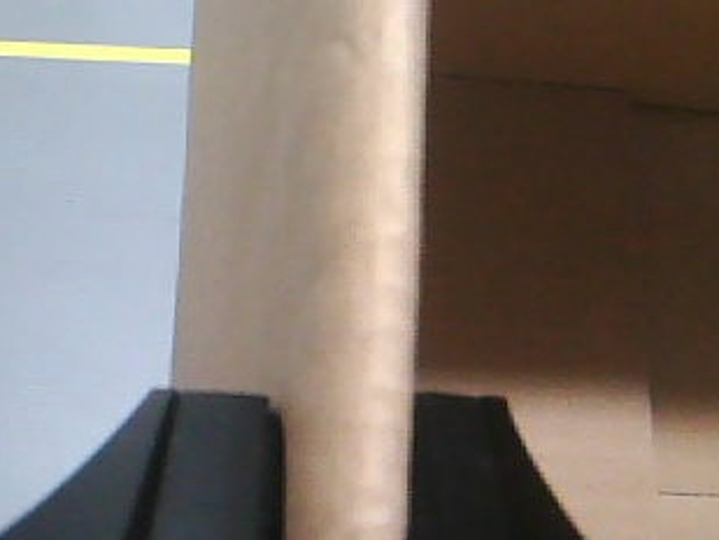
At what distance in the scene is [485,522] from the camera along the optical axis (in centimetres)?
9.1

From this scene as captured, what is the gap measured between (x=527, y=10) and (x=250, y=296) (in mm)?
200

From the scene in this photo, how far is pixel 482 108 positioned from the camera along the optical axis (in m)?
0.365

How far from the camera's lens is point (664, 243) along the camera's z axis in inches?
14.67

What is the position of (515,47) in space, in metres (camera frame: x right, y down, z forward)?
(0.046, -0.066, 0.340)

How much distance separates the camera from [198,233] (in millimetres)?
209

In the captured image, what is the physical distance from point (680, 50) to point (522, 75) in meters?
0.049

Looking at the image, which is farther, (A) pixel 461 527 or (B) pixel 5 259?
(B) pixel 5 259

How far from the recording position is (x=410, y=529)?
89 millimetres

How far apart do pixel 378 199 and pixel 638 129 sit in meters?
0.298

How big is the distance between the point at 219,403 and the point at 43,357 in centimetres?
141.2

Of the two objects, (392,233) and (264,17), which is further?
(264,17)

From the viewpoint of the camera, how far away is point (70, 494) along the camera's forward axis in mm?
90

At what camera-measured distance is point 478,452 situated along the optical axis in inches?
3.92

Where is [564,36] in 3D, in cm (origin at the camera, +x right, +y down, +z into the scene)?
(5.8, -6.7, 32.8)

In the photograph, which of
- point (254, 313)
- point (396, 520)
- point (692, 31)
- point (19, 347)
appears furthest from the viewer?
point (19, 347)

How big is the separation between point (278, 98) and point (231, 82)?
47 mm

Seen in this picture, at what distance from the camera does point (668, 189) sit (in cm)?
38.0

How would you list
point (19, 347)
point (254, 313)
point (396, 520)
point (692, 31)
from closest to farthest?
point (396, 520) → point (254, 313) → point (692, 31) → point (19, 347)

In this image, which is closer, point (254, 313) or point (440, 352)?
point (254, 313)

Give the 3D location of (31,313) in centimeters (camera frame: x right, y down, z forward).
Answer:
(-43.7, 5.7, 151.2)

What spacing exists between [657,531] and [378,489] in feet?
0.904

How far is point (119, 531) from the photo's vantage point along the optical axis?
3.30 inches
